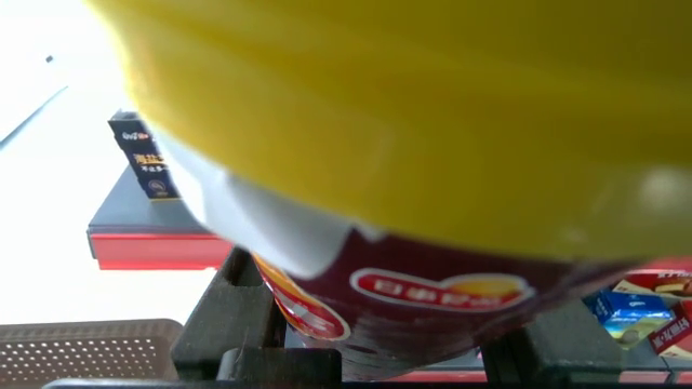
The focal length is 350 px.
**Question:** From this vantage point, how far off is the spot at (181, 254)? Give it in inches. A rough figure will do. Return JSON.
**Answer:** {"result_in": 15}

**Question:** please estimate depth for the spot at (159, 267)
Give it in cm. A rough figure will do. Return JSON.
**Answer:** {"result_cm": 37}

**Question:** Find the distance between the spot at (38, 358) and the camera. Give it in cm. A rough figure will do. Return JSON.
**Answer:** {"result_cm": 35}

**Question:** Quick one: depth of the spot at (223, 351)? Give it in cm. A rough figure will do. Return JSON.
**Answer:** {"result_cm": 7}

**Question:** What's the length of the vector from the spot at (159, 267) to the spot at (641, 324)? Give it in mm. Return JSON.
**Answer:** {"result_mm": 753}

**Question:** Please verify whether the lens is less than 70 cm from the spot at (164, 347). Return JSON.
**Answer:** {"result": true}

